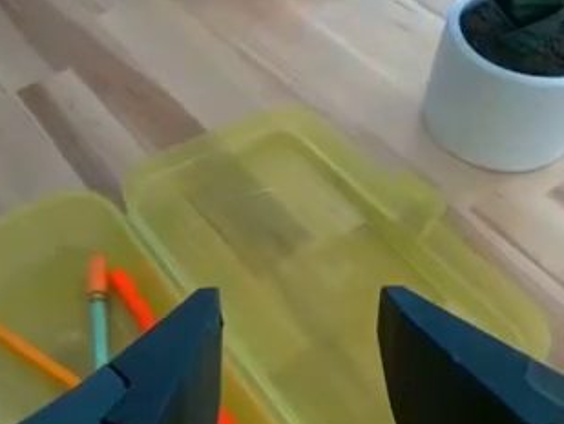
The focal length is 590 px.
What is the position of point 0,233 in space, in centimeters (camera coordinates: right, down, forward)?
(-14.8, 1.1, 30.3)

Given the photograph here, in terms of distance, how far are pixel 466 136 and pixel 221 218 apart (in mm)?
161

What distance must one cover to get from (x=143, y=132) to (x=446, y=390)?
347 millimetres

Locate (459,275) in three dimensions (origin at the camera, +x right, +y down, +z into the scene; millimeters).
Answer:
(98, 35, 336)

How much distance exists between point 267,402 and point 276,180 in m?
0.14

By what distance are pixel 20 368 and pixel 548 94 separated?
31.6 cm

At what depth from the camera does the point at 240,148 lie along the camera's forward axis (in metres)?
0.39

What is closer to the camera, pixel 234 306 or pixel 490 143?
pixel 234 306

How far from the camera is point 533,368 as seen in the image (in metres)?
0.07

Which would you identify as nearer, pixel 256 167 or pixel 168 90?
pixel 256 167

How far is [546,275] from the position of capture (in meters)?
0.34

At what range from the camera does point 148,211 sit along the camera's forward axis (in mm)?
356

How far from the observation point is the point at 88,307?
31.3 centimetres

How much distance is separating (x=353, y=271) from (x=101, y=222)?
0.478 feet

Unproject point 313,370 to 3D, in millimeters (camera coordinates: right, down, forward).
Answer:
(15, 79, 298)

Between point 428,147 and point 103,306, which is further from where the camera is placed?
point 428,147

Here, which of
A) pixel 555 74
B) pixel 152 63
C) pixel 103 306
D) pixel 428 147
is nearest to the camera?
pixel 103 306

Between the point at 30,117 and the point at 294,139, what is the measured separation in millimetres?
185

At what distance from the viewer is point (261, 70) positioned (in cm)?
44.0

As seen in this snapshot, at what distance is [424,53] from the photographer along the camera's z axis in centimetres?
45.6

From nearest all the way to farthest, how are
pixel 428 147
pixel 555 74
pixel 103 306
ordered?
pixel 103 306, pixel 555 74, pixel 428 147

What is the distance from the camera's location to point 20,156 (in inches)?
15.01

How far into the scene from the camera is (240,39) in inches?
18.14
